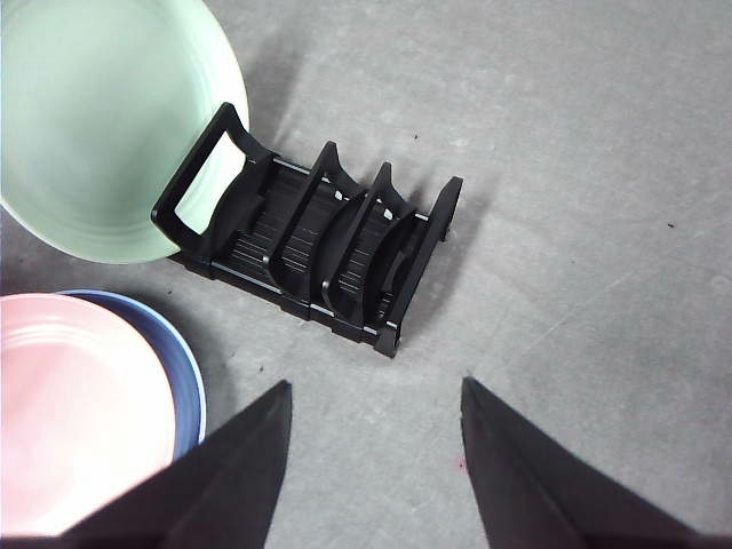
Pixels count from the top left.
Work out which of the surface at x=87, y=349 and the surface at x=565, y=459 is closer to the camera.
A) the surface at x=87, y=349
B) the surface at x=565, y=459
B
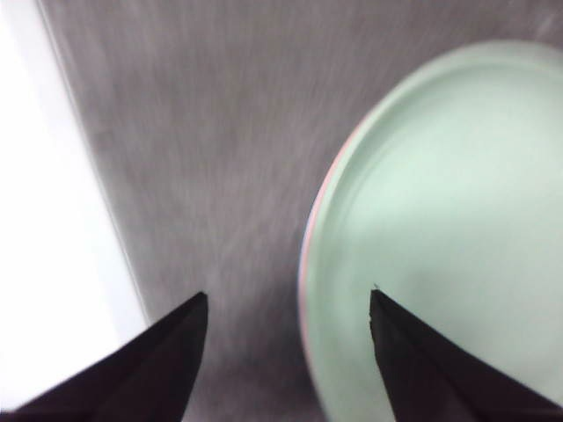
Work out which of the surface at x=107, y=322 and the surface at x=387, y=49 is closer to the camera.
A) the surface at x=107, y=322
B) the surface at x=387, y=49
A
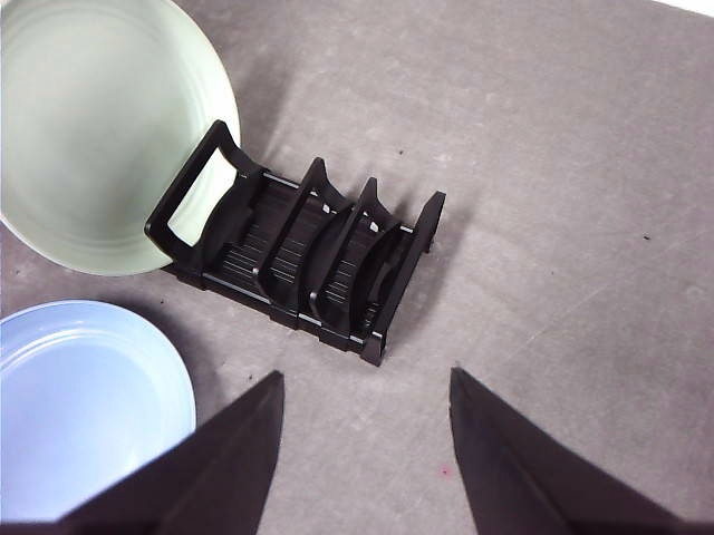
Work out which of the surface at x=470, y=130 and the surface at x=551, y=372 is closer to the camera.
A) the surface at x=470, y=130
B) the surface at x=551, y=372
B
